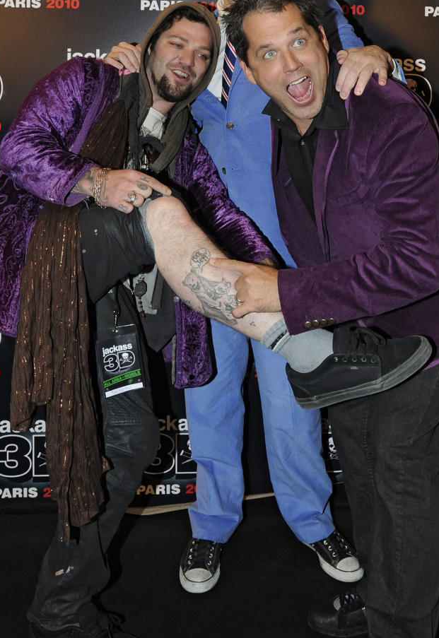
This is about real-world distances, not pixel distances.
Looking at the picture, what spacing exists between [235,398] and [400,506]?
1037 mm

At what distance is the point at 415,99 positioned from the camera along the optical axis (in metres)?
1.75

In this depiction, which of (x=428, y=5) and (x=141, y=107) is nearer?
(x=141, y=107)

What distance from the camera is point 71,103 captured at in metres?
2.04

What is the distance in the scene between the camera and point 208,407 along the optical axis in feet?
8.77

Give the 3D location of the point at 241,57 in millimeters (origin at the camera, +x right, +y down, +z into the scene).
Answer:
(55, -651, 1906)

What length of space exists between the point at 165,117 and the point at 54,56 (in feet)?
3.34

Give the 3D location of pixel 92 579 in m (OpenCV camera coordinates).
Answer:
(-0.34, 0.69, 2.08)

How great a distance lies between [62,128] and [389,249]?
95cm

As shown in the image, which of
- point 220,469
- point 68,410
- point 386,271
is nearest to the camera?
point 386,271

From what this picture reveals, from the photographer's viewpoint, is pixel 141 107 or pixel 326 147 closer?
pixel 326 147

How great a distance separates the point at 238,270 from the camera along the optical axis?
175 centimetres

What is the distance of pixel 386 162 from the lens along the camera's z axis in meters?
1.65

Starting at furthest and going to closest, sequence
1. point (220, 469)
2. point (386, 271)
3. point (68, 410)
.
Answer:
point (220, 469) > point (68, 410) > point (386, 271)

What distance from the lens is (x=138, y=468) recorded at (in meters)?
2.09

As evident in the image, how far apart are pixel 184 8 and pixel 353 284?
41.5 inches

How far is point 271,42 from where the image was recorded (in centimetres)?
178

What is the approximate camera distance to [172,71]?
218cm

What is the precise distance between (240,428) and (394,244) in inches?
49.7

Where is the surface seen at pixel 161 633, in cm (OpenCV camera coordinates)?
(-17, 92, 228)

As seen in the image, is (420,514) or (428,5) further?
(428,5)

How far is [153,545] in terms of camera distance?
2875 mm

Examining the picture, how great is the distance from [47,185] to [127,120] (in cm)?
35
